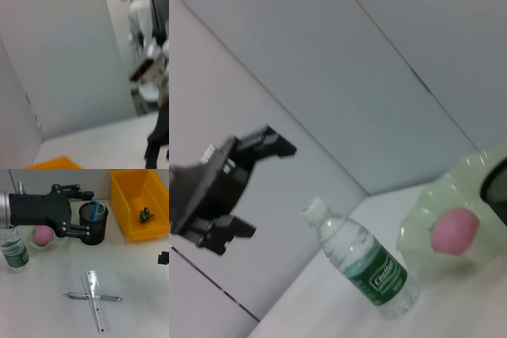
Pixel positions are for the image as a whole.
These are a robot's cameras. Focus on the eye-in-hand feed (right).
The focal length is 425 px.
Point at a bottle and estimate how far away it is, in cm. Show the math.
Location: (367, 270)
Endpoints: (308, 205), (409, 307)
Apparent size = √((409 − 308)² + (307 − 205)²) = 144 px
Real size ≈ 17.5 cm
Depth = focal length × real size / apparent size = 425 × 17.5 / 144 = 51.6 cm
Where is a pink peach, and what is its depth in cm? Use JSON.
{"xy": [455, 231], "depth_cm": 49.2}
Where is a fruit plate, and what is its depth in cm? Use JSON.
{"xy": [486, 162], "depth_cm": 59.2}
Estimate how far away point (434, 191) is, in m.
0.619
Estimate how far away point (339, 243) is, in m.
0.503
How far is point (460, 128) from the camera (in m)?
0.671
